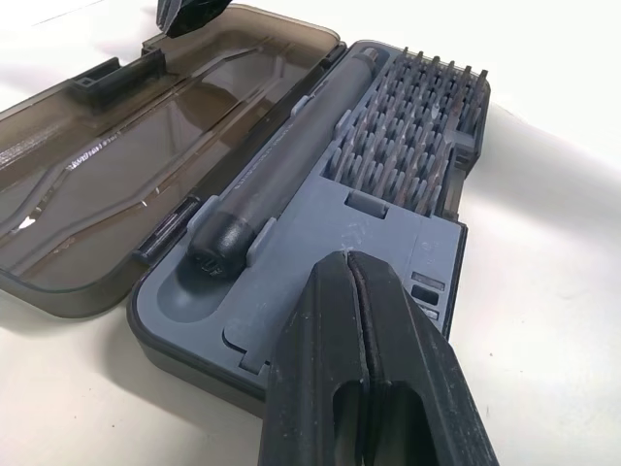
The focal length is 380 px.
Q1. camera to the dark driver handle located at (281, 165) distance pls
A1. 122 millimeters, roughly.

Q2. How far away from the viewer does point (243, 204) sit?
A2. Close to 106 millimeters.

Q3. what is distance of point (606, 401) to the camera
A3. Point (606, 401) sits about 116 millimeters away.

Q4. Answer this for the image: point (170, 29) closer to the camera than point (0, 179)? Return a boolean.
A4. False

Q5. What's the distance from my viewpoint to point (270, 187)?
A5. It's roughly 114 millimeters from the lens.

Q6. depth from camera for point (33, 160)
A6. Point (33, 160) sits about 143 millimeters away.

